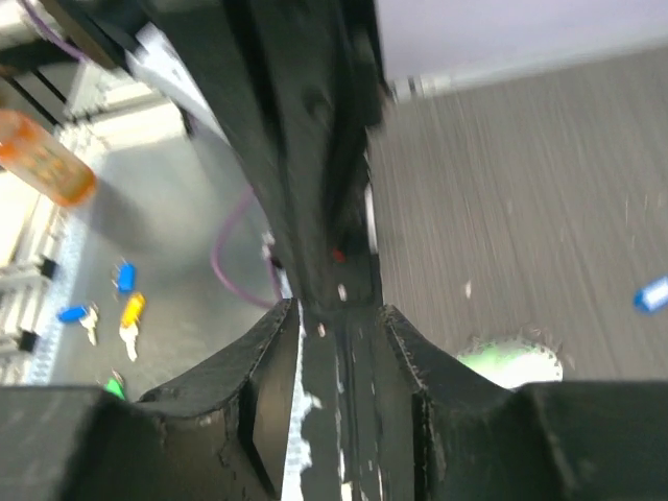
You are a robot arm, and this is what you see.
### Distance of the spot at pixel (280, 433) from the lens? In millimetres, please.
107 mm.

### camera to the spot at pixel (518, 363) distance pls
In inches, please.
18.4 in.

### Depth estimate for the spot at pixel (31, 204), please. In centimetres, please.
80.0 cm.

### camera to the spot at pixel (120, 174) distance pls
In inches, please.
30.2 in.

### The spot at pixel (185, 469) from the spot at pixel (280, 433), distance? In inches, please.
2.3 in.

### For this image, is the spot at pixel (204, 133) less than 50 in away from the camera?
Yes.

